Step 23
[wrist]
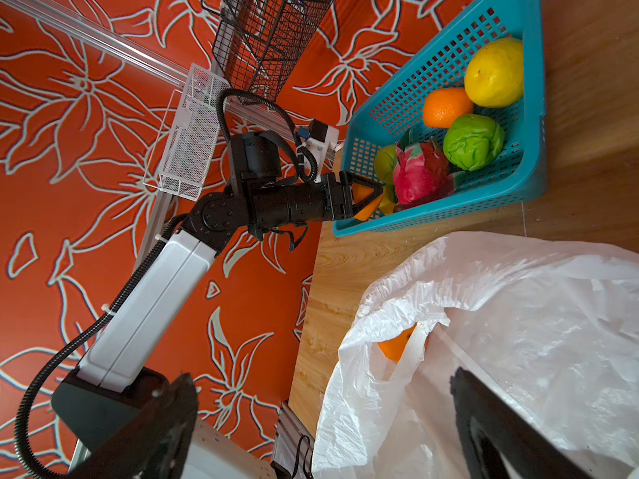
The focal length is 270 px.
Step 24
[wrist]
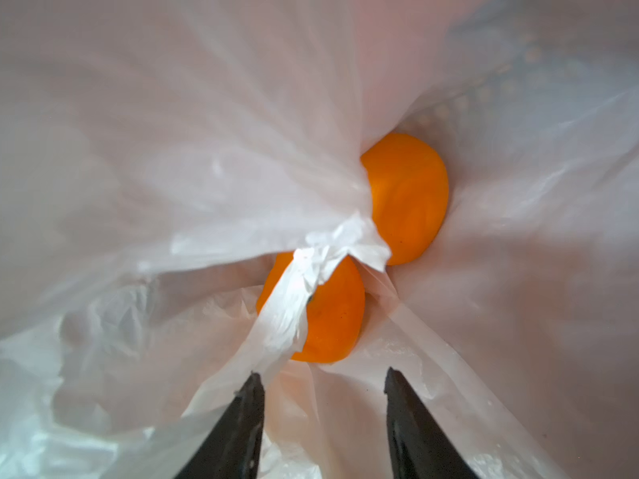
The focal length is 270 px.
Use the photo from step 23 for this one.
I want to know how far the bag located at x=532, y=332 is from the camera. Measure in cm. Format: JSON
{"result_cm": 28.3}
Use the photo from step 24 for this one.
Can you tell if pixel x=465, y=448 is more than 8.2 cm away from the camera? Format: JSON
{"result": true}
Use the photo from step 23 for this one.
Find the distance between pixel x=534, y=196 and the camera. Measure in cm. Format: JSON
{"result_cm": 30.6}
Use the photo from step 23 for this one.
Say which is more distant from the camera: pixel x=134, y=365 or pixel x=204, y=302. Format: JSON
{"result": "pixel x=204, y=302"}
